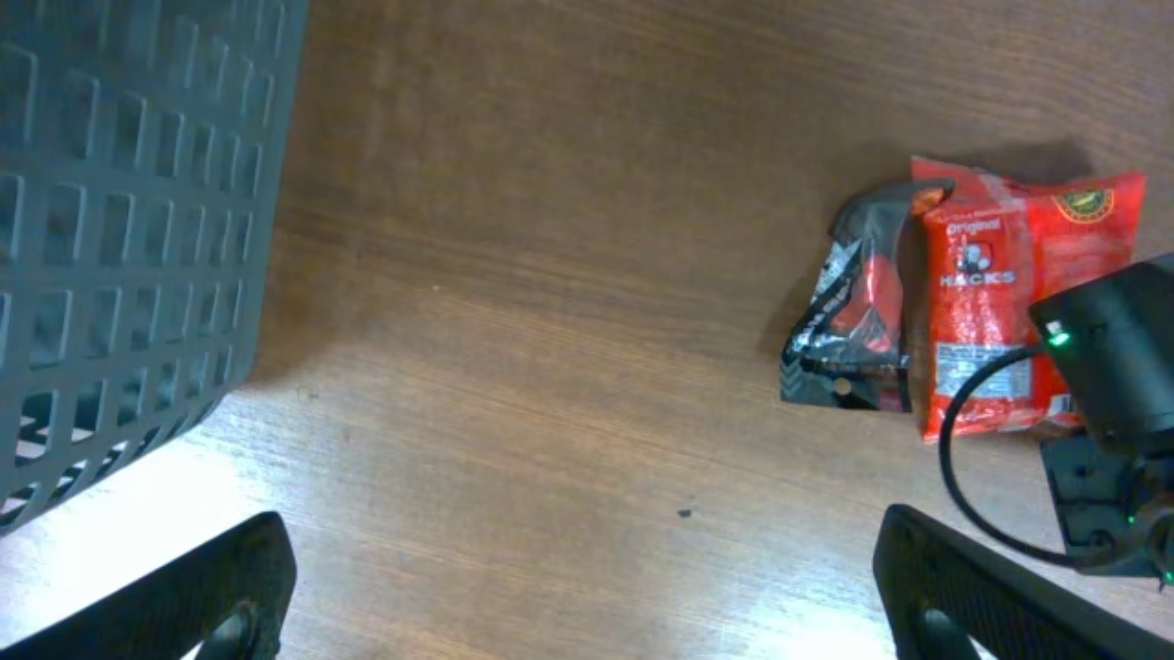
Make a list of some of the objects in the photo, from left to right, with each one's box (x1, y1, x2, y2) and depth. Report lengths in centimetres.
- gray plastic basket: [0, 0, 308, 535], 22.7 cm
- black and red packet: [780, 180, 952, 412], 33.6 cm
- red candy packet: [912, 160, 1145, 442], 31.4 cm

